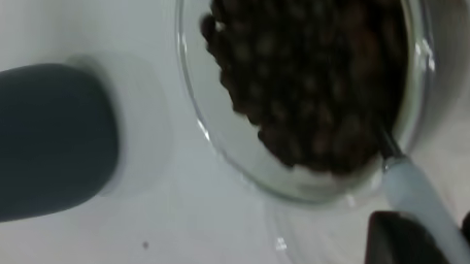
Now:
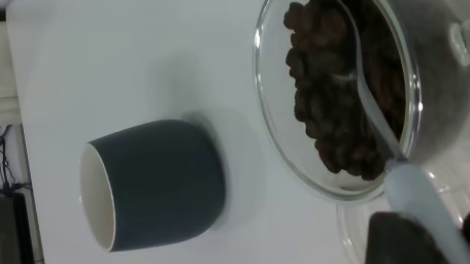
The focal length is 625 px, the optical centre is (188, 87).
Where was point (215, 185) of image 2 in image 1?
[108, 145]
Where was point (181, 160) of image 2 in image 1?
[68, 115]
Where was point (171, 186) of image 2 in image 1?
[54, 147]
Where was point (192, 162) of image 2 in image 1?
[81, 118]
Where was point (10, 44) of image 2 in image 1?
out of view
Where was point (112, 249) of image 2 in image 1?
out of view
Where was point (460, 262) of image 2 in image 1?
on the gripper
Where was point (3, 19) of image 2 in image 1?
out of view
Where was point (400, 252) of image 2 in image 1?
on the gripper
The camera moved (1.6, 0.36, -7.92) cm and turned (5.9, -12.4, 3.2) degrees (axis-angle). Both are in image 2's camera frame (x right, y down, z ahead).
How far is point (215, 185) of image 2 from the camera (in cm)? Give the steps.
Same point in image 1: (108, 145)
Lens distortion: small
Corrected for the turn = (108, 145) rotated by (-5.9, 12.4, -3.2) degrees = (249, 211)
Disparity in x = 249 - 215 = 34 px
Pixels from centre = 249 - 188 = 61 px
Depth = (focal length · move right - pixels from centre · move ahead) / disparity = (625 · 1.6 - 61 · (-7.92)) / 34 = (1000 - (-483.12)) / 34 = 1483.12 / 34 = 43.6 cm
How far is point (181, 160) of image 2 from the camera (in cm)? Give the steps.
Same point in image 1: (68, 115)
Lens distortion: small
Corrected for the turn = (68, 115) rotated by (-5.9, 12.4, -3.2) degrees = (208, 182)
Disparity in x = 208 - 181 = 27 px
Pixels from centre = 208 - 188 = 20 px
Depth = (focal length · move right - pixels from centre · move ahead) / disparity = (625 · 1.6 - 20 · (-7.92)) / 27 = (1000 - (-158.4)) / 27 = 1158.4 / 27 = 42.9 cm
